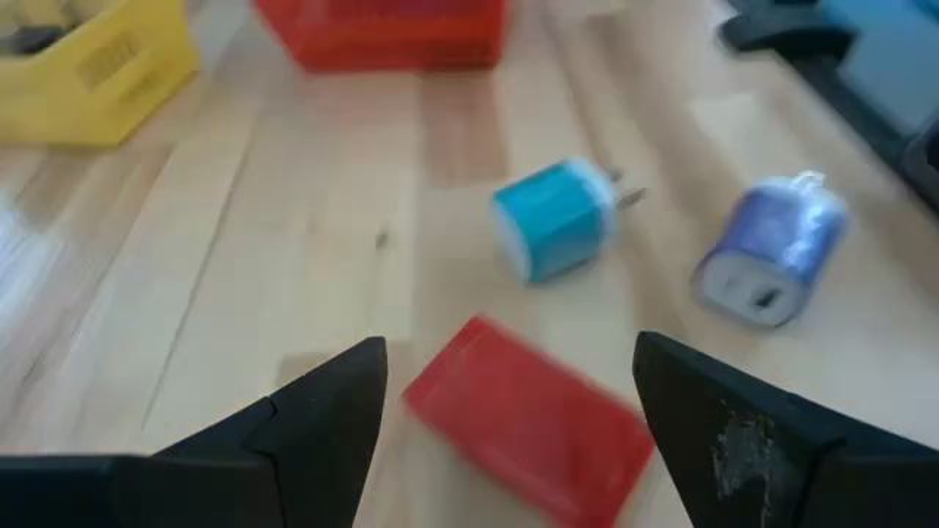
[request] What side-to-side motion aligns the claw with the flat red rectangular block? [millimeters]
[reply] 5 millimetres to the right
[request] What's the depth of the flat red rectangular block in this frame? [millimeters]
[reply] Roughly 124 millimetres
